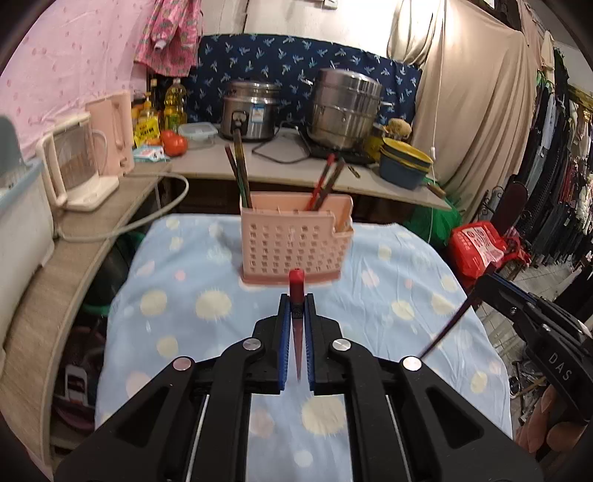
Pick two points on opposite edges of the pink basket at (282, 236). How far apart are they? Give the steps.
True span ~ 17.9 cm
Edge pixels: (242, 238), (351, 238)
Span in the image = 351 - 242 = 109 px
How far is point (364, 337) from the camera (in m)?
0.340
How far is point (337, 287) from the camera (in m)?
0.411
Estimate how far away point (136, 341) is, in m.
0.260
